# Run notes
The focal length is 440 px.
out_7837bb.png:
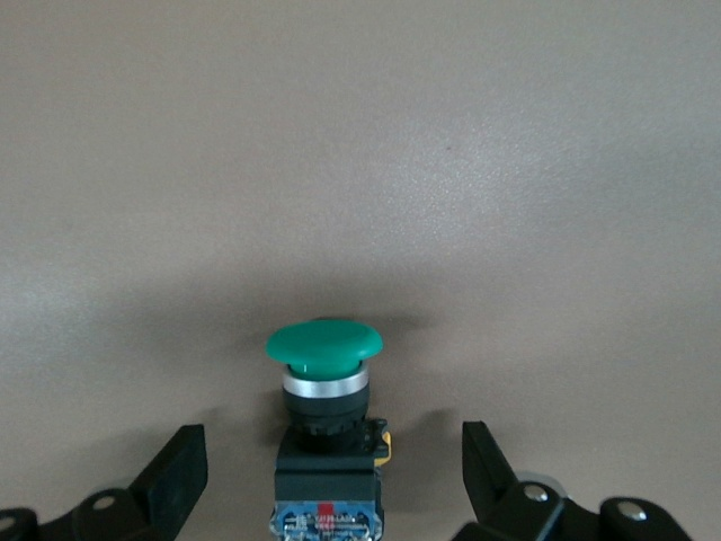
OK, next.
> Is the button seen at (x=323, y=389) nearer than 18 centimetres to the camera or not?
yes
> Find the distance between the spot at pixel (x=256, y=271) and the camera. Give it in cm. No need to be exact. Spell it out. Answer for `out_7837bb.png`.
sixteen centimetres
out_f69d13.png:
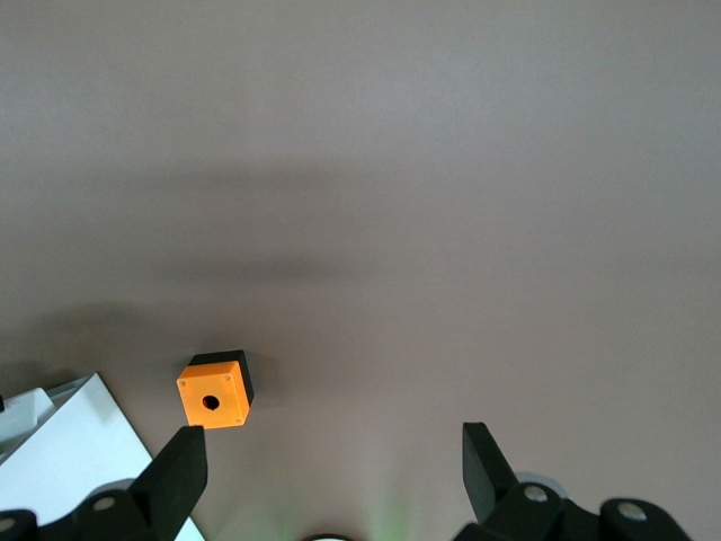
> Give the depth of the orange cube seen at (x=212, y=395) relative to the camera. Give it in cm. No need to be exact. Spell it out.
fifty-five centimetres
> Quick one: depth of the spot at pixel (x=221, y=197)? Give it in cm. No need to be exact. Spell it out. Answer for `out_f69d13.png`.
fifty-four centimetres
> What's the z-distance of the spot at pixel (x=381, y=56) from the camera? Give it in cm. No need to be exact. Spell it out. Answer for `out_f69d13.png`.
forty-nine centimetres
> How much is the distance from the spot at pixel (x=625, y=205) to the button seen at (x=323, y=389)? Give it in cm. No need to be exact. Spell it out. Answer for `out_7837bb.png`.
twelve centimetres
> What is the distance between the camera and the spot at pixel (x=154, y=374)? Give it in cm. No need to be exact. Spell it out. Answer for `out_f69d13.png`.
sixty-one centimetres
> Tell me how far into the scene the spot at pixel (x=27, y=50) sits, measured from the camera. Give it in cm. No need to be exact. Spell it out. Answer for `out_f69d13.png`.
forty-eight centimetres
